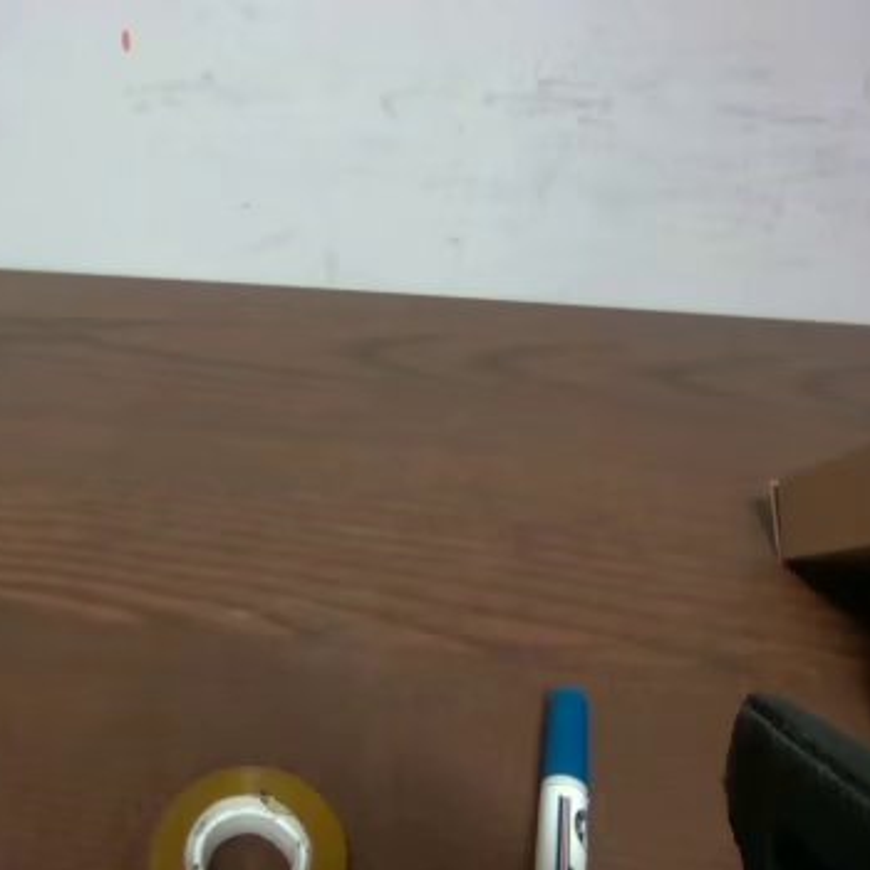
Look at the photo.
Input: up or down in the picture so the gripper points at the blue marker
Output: down
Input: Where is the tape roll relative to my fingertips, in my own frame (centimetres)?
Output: left 2.7; down 12.8; forward 9.8
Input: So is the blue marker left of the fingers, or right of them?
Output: right
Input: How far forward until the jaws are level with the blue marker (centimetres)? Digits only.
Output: 10.5
